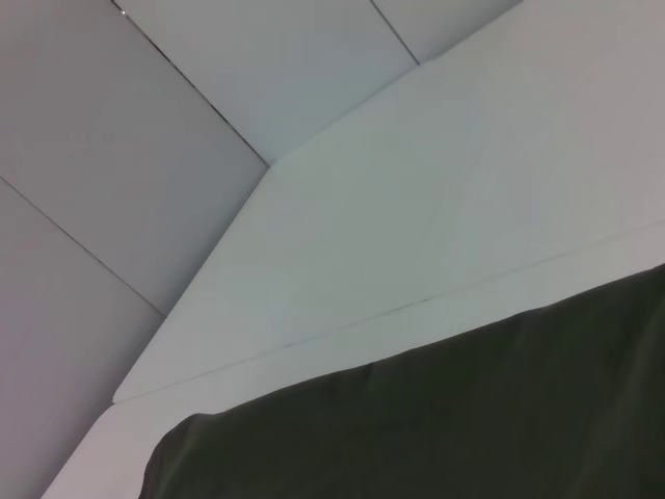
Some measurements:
Checking: how far is the spot at pixel (565, 386) from my camera right now?

About 0.335 m

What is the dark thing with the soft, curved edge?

It looks like a piece of dark green or blackish fabric.

Work out how far the spot at (468, 417) is from the camera's viewpoint.

About 0.370 m

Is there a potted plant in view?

No, there isn't one.

Does the spot at pixel (650, 35) lie beyond 0.9 m of the camera?

No

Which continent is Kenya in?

Africa

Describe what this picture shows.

A dark, fabric-like object sits in front of plain pale surfaces, with thin straight seams running between pale panels.

